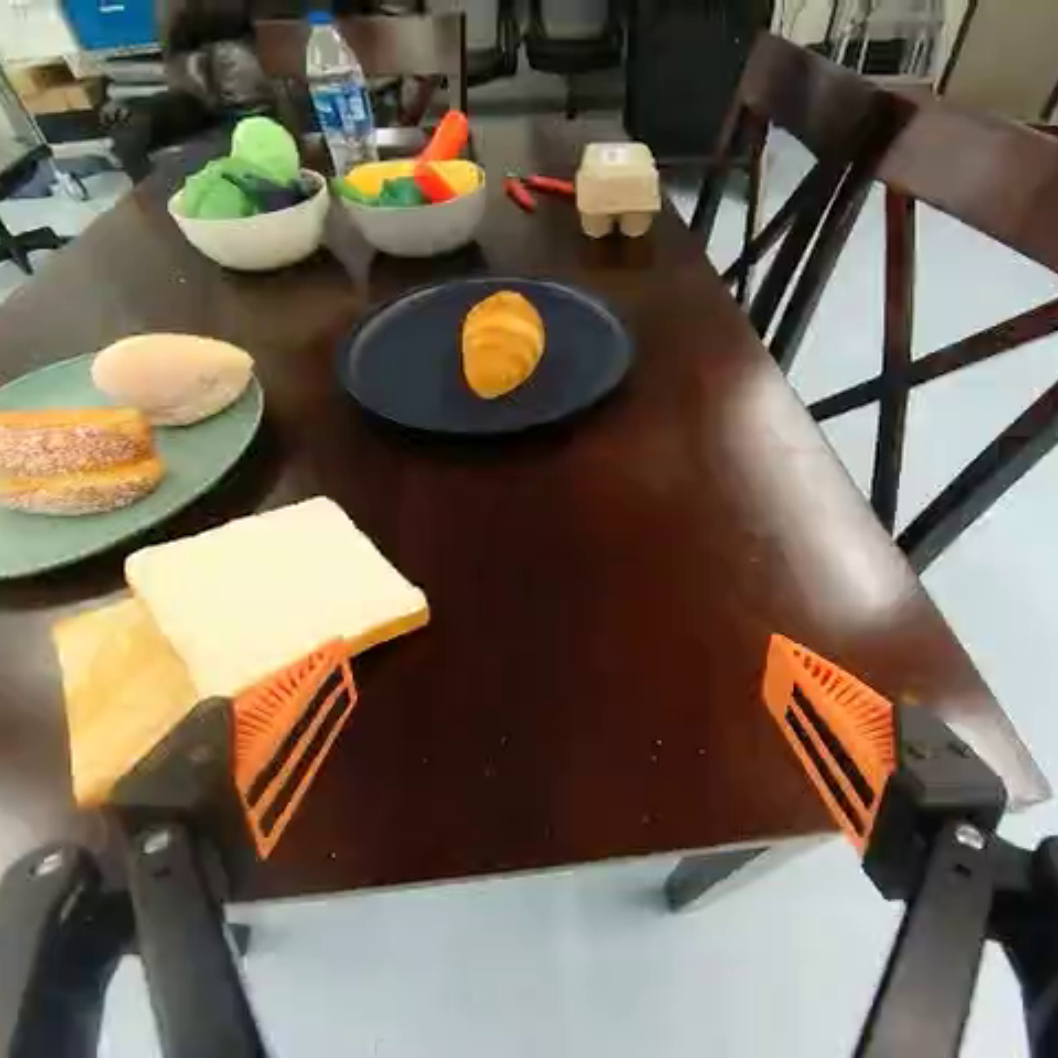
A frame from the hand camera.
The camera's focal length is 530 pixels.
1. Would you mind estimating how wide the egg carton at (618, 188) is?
around 9.8cm
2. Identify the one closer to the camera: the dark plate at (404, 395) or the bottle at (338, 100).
the dark plate
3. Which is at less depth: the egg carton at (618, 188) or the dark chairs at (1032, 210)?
the dark chairs
